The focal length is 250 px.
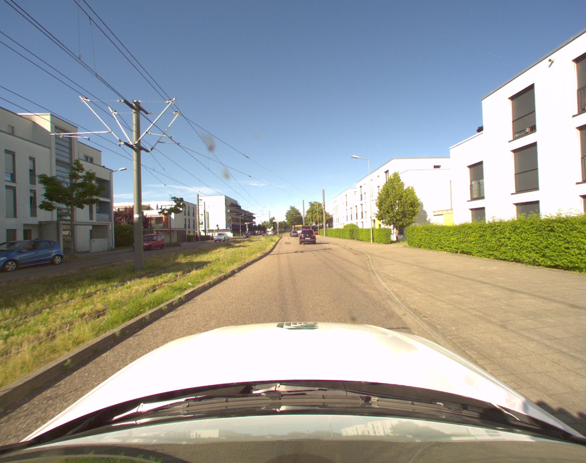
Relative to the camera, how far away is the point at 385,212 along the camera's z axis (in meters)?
22.7

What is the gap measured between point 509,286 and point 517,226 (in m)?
4.33

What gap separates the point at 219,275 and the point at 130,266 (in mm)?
7342

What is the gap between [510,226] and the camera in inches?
344

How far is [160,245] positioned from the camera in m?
28.8

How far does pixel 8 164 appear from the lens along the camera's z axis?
2007 centimetres

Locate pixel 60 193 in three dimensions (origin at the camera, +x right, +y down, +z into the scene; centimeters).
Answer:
(-1620, -260, 1751)

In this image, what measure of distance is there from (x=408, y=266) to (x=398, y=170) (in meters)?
21.7

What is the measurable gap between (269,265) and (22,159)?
2502cm

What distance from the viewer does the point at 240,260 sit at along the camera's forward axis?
11449 mm

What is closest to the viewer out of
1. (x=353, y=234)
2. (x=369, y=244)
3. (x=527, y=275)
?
(x=527, y=275)

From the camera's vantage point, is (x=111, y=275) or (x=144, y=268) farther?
(x=144, y=268)

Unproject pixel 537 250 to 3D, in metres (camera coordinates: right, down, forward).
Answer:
(7.71, 0.58, 7.85)

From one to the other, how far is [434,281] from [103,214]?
36.3m

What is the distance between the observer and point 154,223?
50845 millimetres

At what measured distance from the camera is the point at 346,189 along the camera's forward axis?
1920 inches

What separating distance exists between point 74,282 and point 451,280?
37.1 ft

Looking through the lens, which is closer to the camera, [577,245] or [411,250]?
[577,245]

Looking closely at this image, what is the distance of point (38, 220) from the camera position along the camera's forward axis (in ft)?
73.4

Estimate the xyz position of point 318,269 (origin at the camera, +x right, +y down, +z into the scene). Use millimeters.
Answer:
(966, 1443, 9587)

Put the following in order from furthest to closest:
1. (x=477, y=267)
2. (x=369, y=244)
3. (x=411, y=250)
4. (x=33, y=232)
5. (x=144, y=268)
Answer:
(x=33, y=232) > (x=369, y=244) > (x=411, y=250) > (x=144, y=268) > (x=477, y=267)

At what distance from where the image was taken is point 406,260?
1072 centimetres

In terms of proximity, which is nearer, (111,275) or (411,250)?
(111,275)
